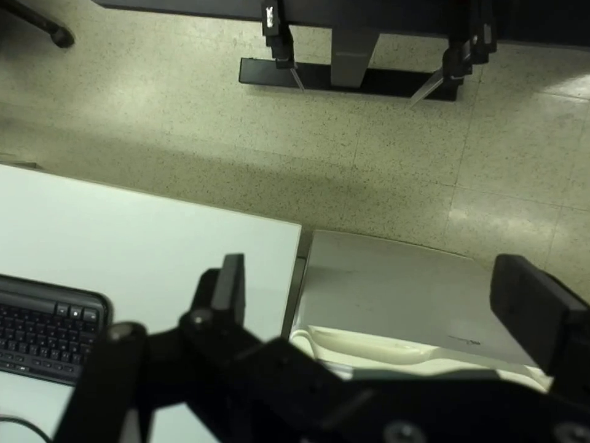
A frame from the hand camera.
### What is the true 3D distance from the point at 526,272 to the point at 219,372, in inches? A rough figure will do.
4 inches.

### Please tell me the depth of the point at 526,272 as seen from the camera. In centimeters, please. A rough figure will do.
15 centimeters.

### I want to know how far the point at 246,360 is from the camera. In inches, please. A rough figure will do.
4 inches.

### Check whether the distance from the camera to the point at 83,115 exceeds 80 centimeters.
Yes.

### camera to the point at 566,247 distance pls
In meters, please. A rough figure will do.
1.40 meters.

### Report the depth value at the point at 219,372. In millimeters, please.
100 millimeters.

